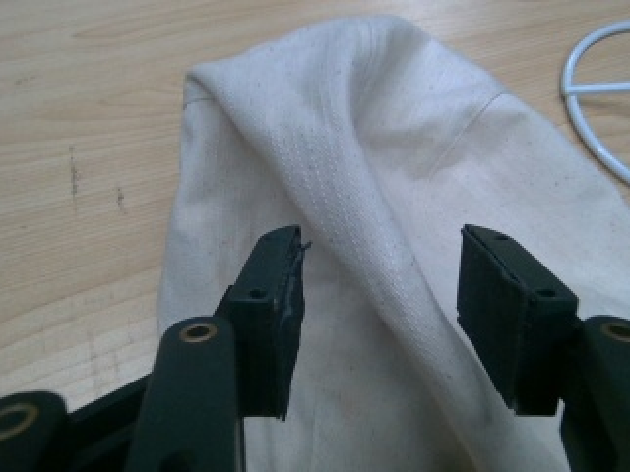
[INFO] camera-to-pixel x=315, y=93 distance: 0.12 metres.
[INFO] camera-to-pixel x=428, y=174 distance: 0.18 metres.
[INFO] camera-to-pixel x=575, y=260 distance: 0.17 metres.
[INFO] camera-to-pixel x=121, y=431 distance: 0.07 metres.
